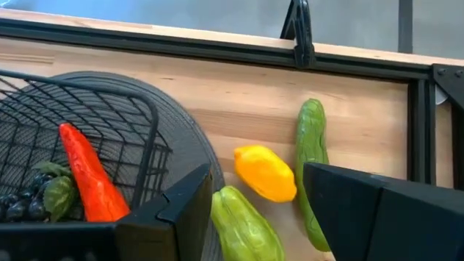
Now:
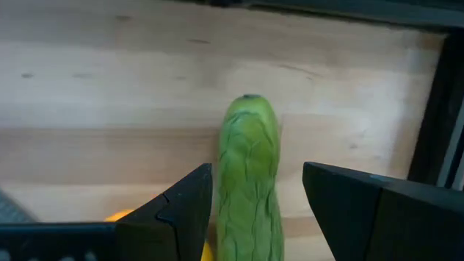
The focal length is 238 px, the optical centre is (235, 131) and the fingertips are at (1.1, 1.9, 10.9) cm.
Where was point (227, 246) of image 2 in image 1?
[302, 157]
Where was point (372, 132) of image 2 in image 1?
[376, 129]
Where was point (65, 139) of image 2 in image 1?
[231, 116]
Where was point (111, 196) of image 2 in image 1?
[243, 143]
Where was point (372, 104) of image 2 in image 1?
[372, 114]
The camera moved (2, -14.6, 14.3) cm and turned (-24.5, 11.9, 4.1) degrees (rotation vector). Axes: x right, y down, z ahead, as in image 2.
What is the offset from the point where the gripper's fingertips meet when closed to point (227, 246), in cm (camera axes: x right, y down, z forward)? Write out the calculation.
Match in image 1: (302, 157)
Lens distortion: small
Without the rotation = (302, 157) rotated by (24.5, -11.9, -4.1) degrees = (250, 50)
Parallax in y = 50 - 246 = -196 px
Pixels from centre = 50 - 131 = -81 px
Depth = (focal length * move down - pixels from centre * move ahead) / parallax = (238 * (-14.6) - (-81) * 14.3) / (-196) = (-3474.8 - (-1158.3)) / (-196) = -2316.5 / (-196) = 11.8 cm
Right of the camera = (x - centre x) * depth / focal length = (227 - 235) * 11.8 / 238 = -0.4 cm
Down from the camera = (y - centre y) * depth / focal length = (246 - 131) * 11.8 / 238 = 5.7 cm
Offset = (right, down, depth) - fingertips = (-0.4, 5.7, 11.8) - (1.1, 1.9, 10.9) = (-1.5, 3.8, 0.9) cm
Is that point where the fingertips would close? no
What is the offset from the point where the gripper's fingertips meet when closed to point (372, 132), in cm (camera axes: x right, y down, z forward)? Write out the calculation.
Match in image 1: (376, 129)
Lens distortion: small
Without the rotation = (376, 129) rotated by (24.5, -11.9, -4.1) degrees = (322, 17)
Parallax in y = 17 - 132 = -115 px
Pixels from centre = 17 - 131 = -114 px
Depth = (focal length * move down - pixels from centre * move ahead) / parallax = (238 * (-14.6) - (-114) * 14.3) / (-115) = (-3474.8 - (-1630.2)) / (-115) = -1844.6 / (-115) = 16.0 cm
Right of the camera = (x - centre x) * depth / focal length = (372 - 235) * 16.0 / 238 = 9.2 cm
Down from the camera = (y - centre y) * depth / focal length = (132 - 131) * 16.0 / 238 = 0.1 cm
Offset = (right, down, depth) - fingertips = (9.2, 0.1, 16.0) - (1.1, 1.9, 10.9) = (8.1, -1.8, 5.1) cm
Is that point where the fingertips would close? no
